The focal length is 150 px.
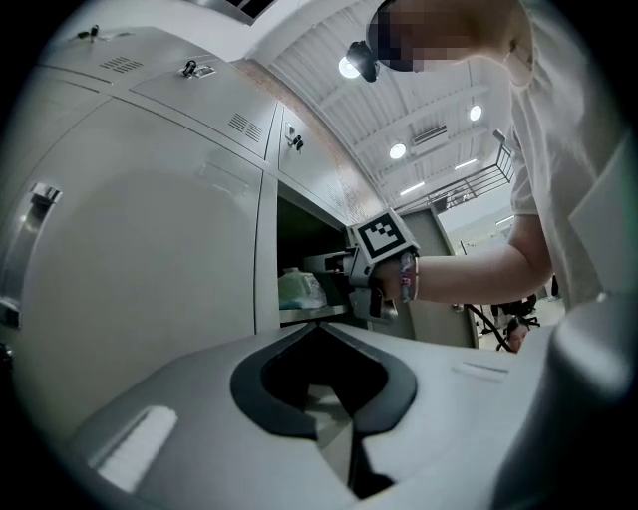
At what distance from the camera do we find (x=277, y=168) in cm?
25.4

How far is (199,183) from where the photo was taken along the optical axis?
0.129 metres

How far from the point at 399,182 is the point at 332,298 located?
5.950 m

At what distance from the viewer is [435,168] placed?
429.2cm

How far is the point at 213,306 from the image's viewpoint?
0.109 m

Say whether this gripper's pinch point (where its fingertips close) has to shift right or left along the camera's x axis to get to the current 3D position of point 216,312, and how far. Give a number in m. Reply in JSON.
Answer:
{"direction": "left", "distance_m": 0.096}

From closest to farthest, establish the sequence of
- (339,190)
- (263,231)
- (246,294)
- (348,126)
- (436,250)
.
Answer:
1. (246,294)
2. (263,231)
3. (436,250)
4. (339,190)
5. (348,126)

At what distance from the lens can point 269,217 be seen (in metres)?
0.201

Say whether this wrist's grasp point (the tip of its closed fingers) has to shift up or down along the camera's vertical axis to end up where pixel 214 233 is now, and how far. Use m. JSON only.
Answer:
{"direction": "up", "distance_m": 0.073}

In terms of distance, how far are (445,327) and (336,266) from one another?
301 mm

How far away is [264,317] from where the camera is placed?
0.475 feet

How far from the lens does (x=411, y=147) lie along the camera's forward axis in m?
3.844

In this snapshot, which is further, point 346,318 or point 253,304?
point 346,318

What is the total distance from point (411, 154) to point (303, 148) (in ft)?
18.659

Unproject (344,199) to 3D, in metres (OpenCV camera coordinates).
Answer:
(0.086, -0.186, 0.501)

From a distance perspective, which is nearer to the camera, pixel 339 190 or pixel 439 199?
pixel 339 190

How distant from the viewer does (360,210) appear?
7.480ft

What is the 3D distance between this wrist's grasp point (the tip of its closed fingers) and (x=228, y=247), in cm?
12.0

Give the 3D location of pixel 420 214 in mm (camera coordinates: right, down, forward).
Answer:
(284, -109, 373)

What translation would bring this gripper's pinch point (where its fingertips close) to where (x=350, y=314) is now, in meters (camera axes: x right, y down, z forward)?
(0.072, 0.106, 0.261)

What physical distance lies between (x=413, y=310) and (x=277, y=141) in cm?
49.1

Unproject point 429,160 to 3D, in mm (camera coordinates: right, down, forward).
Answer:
(3795, -3208, 4044)

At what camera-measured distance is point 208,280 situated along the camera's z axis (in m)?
0.113

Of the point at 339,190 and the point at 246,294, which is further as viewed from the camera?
the point at 339,190

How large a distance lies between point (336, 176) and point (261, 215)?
0.443m

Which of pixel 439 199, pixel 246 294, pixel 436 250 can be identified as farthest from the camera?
pixel 439 199

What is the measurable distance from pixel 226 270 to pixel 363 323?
1.050ft
